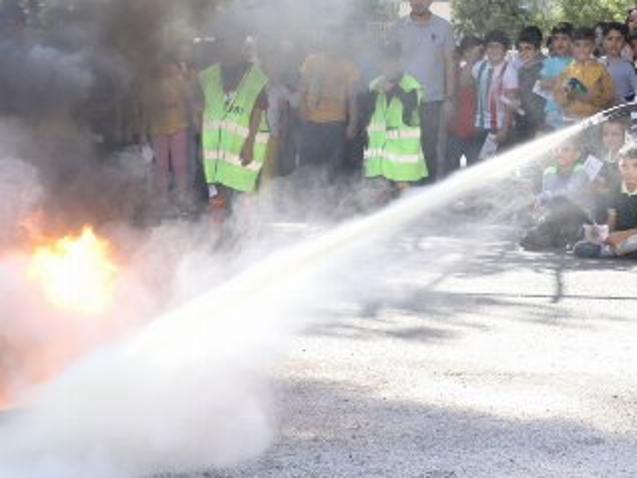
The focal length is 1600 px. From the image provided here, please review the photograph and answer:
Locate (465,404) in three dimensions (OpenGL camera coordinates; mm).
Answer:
(563, -635, -6147)

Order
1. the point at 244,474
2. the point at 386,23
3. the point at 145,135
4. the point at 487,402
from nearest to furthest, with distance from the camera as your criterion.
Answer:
the point at 244,474 → the point at 487,402 → the point at 145,135 → the point at 386,23

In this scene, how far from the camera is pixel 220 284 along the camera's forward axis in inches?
294

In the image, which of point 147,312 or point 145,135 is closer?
point 147,312

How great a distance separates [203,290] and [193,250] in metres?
2.17

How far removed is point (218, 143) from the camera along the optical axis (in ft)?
37.7

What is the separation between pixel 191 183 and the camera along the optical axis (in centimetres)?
1135

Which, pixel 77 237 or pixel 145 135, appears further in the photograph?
pixel 145 135

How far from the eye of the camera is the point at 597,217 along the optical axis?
11513mm

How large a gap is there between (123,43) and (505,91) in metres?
6.23

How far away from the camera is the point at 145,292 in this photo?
21.4ft

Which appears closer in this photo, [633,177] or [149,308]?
[149,308]

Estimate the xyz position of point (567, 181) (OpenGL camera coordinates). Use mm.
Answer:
(1848, 422, -11769)

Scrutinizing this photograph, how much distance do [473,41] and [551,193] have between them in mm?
2846

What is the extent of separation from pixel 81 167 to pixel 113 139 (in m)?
0.46

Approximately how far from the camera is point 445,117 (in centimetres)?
1294

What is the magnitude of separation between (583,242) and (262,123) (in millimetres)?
2474

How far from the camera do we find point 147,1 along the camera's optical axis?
7.72 m

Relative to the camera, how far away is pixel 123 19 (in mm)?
7592

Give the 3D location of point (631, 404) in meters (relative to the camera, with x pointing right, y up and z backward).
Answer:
(1.21, -0.64, -6.14)

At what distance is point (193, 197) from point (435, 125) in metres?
2.49

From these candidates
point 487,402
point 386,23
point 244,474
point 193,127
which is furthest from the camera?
point 386,23

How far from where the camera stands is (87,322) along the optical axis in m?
6.08
